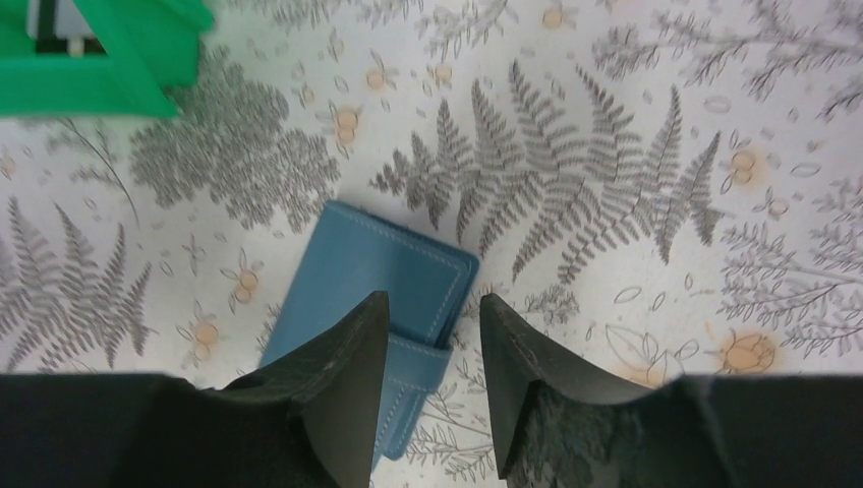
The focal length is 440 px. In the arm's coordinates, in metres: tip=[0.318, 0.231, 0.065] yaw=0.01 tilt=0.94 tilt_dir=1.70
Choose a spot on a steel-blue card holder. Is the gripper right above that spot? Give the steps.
Steel-blue card holder: at (366, 256)
Spot straight below the gripper: (450, 296)
Offset right in the image ~ -0.038 m
Offset up in the image ~ 0.017 m
Image right, in the arm's axes = (cos(yaw), sin(yaw)) = (cos(0.01), sin(0.01)) = (1.000, 0.010)
Image up, in the arm's axes = (-sin(yaw), cos(yaw)) = (-0.010, 1.000)
Move = offset right * image right + offset up * image up = -0.038 * (1.000, 0.010) + 0.017 * (-0.010, 1.000) = (-0.038, 0.017) m
Goal = tip + move = (0.318, 0.231) + (-0.038, 0.017) = (0.280, 0.248) m
Distance to move = sqrt((-0.038)**2 + 0.017**2) = 0.042 m
Lined up (within 0.02 m)? 0.042 >= 0.02, so no
